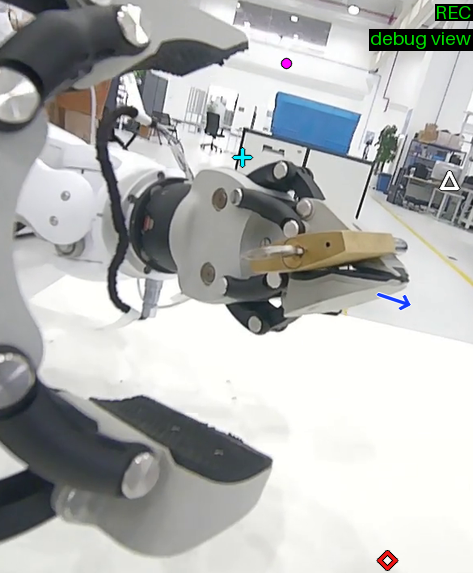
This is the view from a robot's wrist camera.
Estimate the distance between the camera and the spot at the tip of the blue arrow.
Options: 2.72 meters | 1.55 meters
2.72 meters
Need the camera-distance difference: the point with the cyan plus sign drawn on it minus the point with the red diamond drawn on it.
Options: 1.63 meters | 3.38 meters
1.63 meters
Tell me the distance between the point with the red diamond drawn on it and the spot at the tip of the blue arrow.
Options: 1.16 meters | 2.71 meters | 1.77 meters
2.71 meters
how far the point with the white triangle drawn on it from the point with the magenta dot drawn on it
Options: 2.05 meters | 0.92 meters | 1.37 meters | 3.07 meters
3.07 meters
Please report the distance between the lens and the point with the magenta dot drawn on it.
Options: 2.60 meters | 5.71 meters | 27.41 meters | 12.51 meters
5.71 meters
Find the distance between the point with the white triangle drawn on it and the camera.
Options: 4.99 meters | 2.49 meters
4.99 meters
